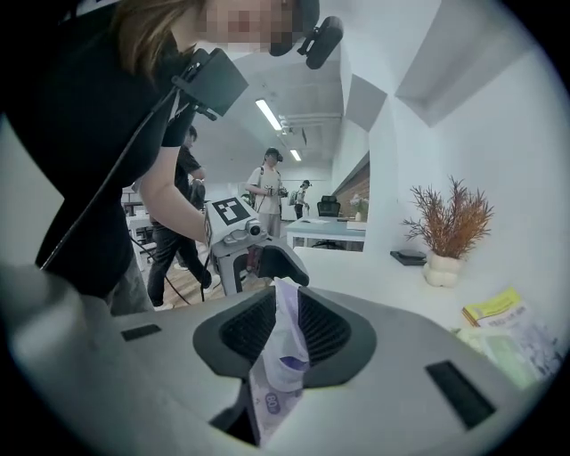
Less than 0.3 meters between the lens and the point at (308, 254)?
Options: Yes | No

No

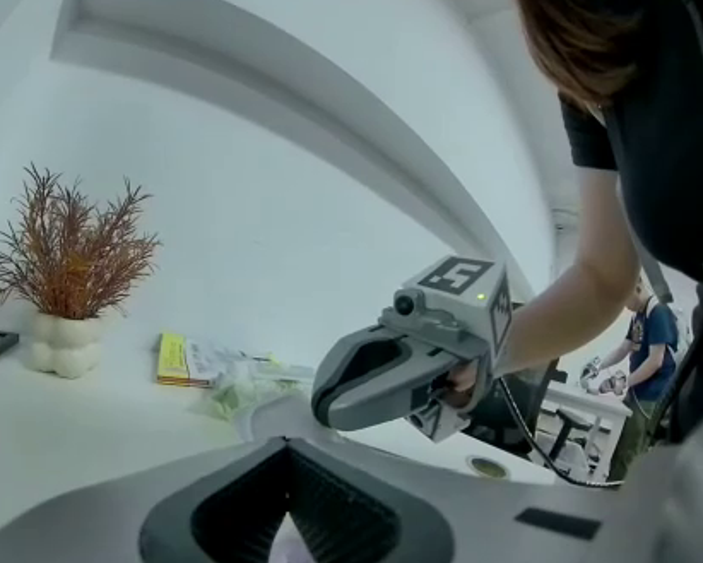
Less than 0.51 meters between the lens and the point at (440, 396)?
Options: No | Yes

Yes

